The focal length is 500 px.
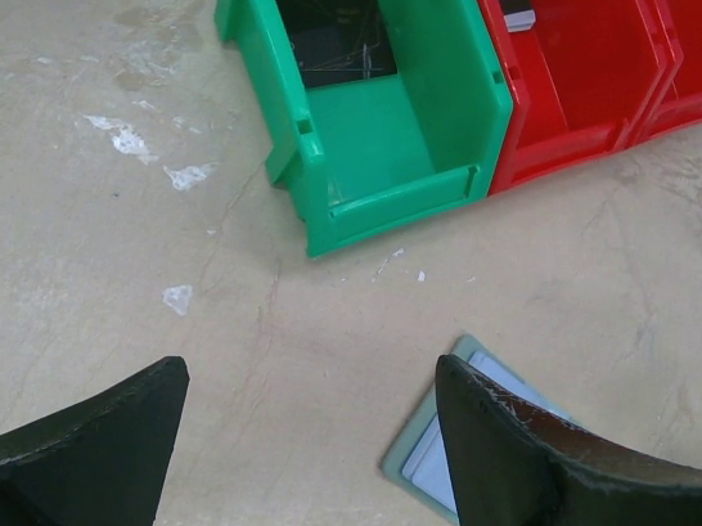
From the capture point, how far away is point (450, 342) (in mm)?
328

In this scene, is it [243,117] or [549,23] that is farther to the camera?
[549,23]

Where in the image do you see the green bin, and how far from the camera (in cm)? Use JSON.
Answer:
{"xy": [408, 163], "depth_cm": 33.2}

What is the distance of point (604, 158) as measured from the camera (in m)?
0.39

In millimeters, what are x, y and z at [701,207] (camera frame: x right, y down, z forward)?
(289, -45, 419)

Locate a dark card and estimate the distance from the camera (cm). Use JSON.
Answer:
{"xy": [333, 32], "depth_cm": 32.2}

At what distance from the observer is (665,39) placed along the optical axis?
1.022 ft

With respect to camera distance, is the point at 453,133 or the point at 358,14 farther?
the point at 358,14

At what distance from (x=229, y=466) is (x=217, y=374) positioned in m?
0.05

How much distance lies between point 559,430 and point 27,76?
304 mm

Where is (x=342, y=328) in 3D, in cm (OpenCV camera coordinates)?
(-0.5, 4.0, 30.5)

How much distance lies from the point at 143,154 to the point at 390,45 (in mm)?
174

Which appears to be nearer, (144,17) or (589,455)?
(589,455)

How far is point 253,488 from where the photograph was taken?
0.28 meters

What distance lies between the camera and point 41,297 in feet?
0.83

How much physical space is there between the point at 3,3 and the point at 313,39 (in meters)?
0.17

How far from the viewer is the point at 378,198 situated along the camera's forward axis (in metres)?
0.27

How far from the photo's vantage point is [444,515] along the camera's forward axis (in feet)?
1.03

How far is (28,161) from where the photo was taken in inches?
10.22
